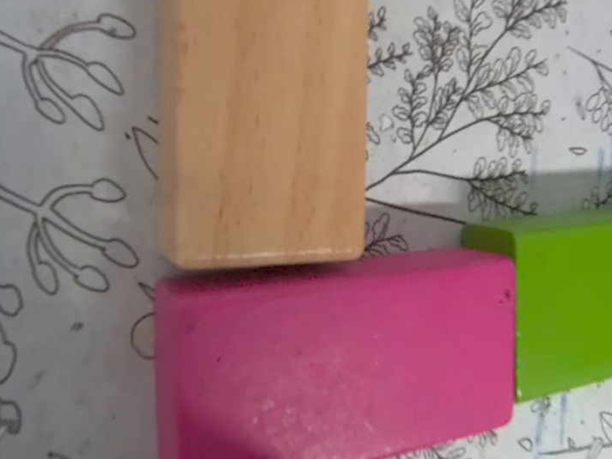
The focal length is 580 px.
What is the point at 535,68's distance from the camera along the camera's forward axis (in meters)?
0.120

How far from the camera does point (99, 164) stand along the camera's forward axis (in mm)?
85

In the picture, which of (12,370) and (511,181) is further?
(511,181)

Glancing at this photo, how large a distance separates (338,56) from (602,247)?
0.214 feet

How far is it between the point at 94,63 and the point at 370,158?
1.94 inches

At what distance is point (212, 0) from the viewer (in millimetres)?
75

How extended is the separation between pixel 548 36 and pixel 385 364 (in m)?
0.074

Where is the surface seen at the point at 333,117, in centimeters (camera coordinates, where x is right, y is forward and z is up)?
(0.4, 8.4, 1.6)

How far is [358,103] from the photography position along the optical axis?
0.281 ft

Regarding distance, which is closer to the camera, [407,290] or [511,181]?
[407,290]

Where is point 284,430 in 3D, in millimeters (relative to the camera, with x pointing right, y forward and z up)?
(-3, 87, -27)

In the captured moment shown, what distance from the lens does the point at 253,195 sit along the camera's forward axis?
0.081 meters

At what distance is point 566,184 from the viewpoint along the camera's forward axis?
12.7 cm

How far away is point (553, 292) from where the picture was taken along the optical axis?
0.356 feet

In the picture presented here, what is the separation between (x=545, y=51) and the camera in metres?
0.120

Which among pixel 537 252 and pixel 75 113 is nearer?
pixel 75 113

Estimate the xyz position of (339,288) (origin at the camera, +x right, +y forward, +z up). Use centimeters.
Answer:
(0.5, 8.7, -0.8)

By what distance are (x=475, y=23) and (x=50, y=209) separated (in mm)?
83

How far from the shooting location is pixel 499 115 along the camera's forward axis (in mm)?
117

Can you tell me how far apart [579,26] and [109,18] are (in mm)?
98
